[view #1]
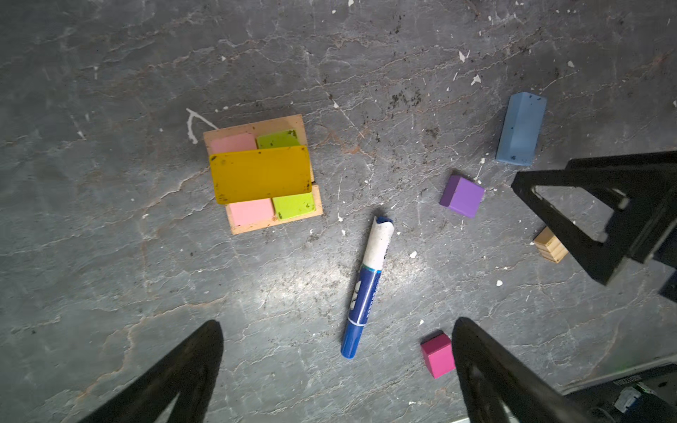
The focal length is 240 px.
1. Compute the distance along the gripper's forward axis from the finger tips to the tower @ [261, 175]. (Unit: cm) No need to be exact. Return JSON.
{"value_cm": 7}
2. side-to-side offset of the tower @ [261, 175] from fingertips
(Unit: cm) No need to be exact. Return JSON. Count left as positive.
{"left_cm": 4}
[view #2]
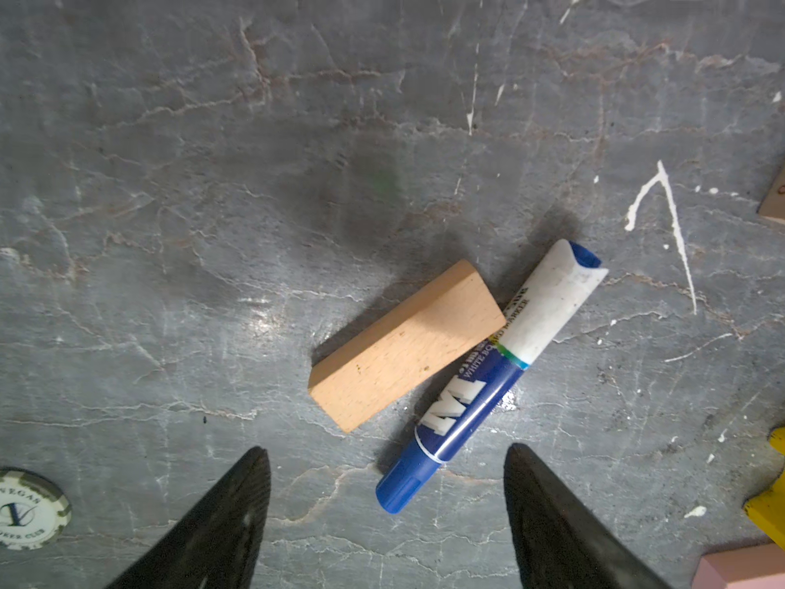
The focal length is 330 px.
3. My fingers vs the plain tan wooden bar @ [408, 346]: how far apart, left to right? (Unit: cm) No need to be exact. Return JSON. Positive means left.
{"left_cm": -1}
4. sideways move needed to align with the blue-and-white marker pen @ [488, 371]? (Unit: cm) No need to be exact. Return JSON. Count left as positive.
{"left_cm": -4}
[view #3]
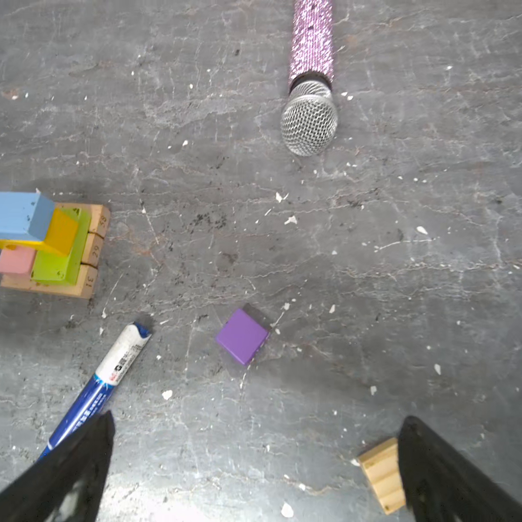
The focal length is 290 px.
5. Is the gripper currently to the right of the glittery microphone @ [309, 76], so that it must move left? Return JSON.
{"value": false}
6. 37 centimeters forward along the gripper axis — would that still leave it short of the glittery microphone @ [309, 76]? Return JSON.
{"value": false}
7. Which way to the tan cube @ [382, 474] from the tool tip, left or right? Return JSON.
{"value": "right"}
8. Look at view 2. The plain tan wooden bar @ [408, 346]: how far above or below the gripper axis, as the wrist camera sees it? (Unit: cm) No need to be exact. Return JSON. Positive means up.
{"up_cm": 1}
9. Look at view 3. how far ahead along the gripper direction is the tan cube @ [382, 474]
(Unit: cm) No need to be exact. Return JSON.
{"value_cm": 5}
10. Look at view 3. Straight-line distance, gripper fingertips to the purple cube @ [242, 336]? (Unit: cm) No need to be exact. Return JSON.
{"value_cm": 13}
